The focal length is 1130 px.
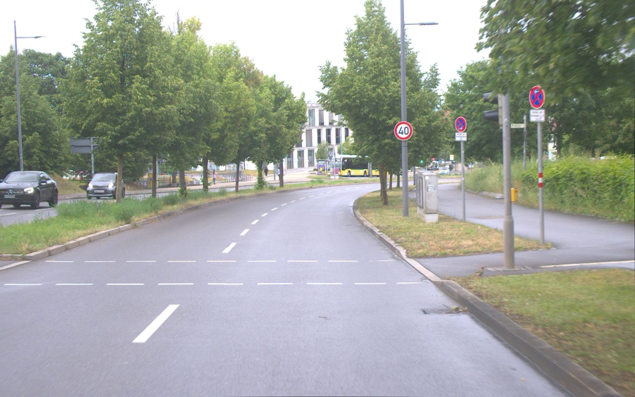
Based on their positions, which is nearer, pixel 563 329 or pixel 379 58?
pixel 563 329

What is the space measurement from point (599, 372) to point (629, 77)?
7.15 ft

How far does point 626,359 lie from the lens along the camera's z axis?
8665 millimetres

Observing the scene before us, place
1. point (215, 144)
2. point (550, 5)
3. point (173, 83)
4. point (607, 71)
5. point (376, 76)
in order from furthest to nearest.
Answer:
point (215, 144) > point (376, 76) > point (173, 83) > point (607, 71) > point (550, 5)

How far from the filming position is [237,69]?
54.2 m

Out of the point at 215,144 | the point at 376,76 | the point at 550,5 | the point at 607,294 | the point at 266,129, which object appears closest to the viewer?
the point at 550,5

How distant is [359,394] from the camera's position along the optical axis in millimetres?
8051

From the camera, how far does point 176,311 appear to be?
42.6 ft

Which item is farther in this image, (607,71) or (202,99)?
(202,99)

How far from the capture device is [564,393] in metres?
7.96

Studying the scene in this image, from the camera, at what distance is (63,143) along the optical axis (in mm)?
70517

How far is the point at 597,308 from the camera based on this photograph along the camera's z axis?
12032mm

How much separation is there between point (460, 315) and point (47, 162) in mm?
59974

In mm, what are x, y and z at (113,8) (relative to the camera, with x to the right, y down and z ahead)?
(-6821, -6251, 38339)

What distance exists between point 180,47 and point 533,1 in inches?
1484

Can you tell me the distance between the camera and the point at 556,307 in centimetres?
1210

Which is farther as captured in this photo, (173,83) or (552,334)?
(173,83)

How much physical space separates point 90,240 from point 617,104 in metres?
17.2

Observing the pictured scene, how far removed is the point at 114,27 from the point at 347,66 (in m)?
12.2

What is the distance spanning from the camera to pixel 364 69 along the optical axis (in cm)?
4581

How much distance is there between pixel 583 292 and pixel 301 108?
66930 millimetres

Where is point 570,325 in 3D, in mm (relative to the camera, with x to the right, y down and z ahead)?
(2447, 1245, 10891)

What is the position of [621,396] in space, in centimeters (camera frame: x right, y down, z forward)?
(200, 131, 742)
